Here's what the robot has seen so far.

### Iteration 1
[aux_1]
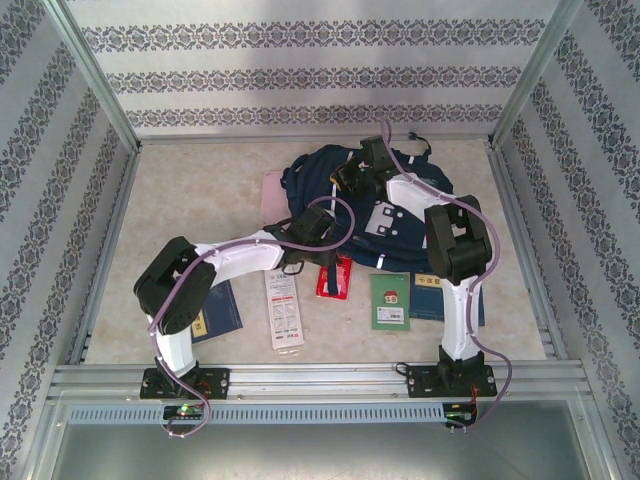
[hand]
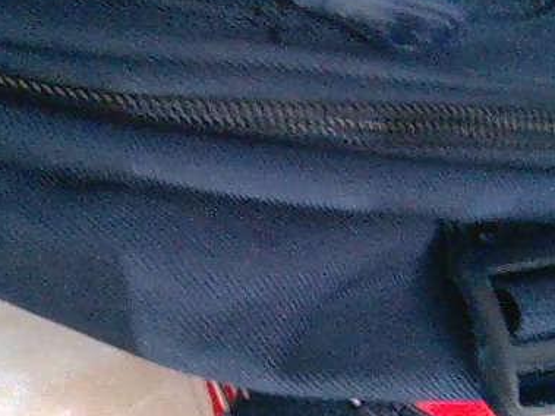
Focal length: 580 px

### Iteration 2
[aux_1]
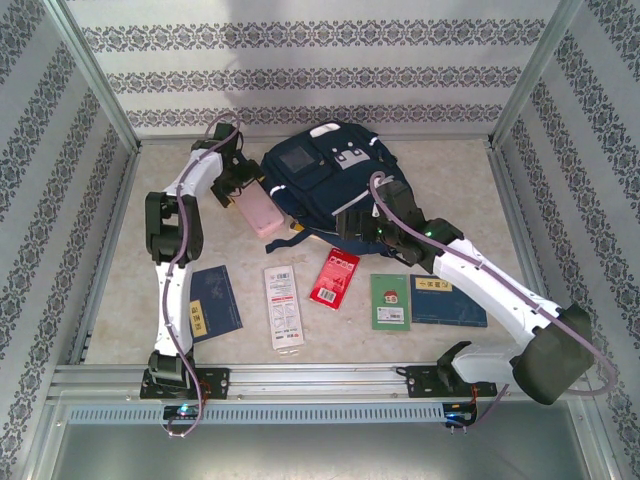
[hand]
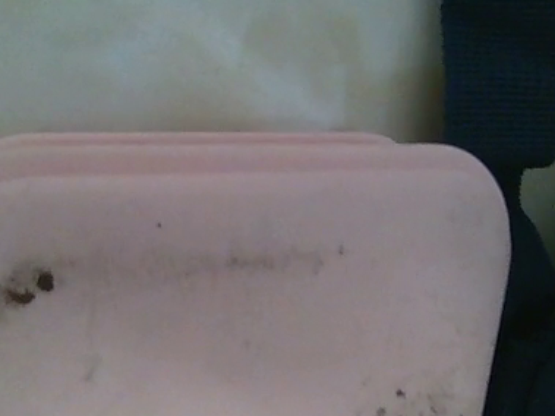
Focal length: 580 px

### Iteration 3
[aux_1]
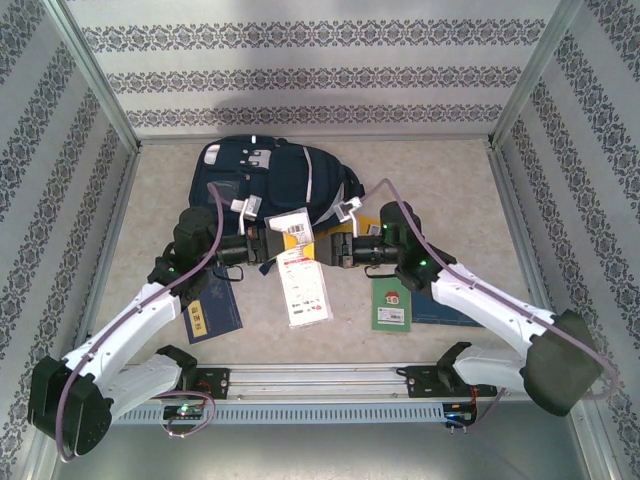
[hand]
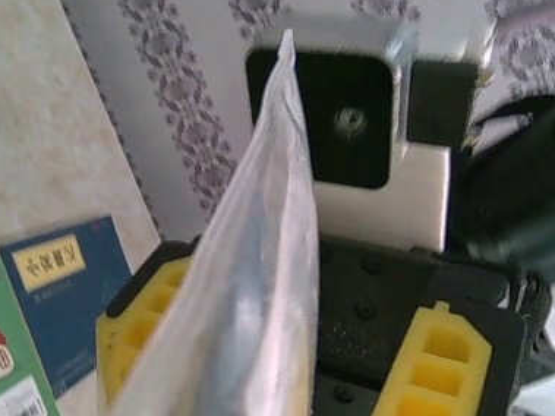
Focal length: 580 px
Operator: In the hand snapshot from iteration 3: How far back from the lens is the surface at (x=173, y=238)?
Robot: The surface at (x=173, y=238) sits about 0.792 m away.
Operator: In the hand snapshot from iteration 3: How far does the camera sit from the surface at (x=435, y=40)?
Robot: The depth is 0.163 m.
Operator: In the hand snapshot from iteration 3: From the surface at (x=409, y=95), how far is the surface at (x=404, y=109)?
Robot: ~0.003 m
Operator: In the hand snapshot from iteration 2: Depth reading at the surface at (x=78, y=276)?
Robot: The depth is 0.071 m.
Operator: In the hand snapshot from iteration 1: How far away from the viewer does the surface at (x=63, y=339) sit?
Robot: That's 0.133 m.
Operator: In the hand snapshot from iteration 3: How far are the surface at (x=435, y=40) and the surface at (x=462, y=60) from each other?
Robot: 0.012 m or so.
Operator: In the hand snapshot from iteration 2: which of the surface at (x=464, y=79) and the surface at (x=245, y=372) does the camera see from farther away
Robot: The surface at (x=464, y=79) is farther.
